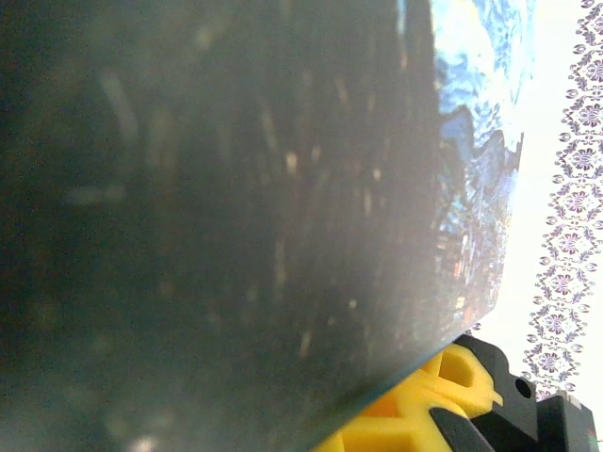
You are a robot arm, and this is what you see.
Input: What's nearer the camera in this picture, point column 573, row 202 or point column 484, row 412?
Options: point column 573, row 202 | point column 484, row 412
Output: point column 484, row 412
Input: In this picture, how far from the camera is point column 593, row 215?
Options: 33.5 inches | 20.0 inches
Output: 20.0 inches
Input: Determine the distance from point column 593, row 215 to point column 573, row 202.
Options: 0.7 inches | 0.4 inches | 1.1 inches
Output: 1.1 inches
